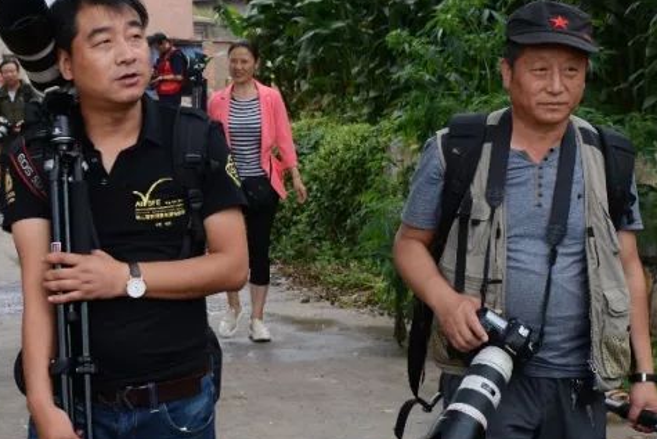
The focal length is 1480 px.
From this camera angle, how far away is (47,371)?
327 centimetres

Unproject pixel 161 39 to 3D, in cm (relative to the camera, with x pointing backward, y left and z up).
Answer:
(-1055, 120, 129)

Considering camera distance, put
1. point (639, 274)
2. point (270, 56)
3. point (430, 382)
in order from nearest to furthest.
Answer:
point (639, 274) < point (430, 382) < point (270, 56)

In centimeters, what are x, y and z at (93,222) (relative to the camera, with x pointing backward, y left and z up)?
(-333, 53, -1)

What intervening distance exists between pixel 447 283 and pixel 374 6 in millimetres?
9808

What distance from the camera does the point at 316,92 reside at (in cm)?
1543

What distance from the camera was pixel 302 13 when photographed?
600 inches

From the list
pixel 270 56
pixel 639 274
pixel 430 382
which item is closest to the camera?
pixel 639 274

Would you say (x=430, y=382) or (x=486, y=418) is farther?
(x=430, y=382)

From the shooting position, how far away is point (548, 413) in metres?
3.71

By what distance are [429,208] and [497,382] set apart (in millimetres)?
553

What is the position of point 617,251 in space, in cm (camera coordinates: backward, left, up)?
(-378, -74, -8)

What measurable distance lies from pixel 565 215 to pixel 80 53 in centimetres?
127

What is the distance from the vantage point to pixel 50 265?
10.6ft

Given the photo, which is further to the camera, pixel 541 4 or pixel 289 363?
pixel 289 363

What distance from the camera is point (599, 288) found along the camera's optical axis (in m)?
3.70

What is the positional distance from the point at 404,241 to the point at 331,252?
28.4ft

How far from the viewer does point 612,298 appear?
3705mm

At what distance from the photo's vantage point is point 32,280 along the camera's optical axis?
3.30 metres

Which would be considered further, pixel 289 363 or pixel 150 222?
pixel 289 363

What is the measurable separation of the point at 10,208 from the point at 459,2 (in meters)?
5.96

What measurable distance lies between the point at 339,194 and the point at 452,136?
28.8ft

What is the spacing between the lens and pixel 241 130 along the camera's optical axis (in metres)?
9.42
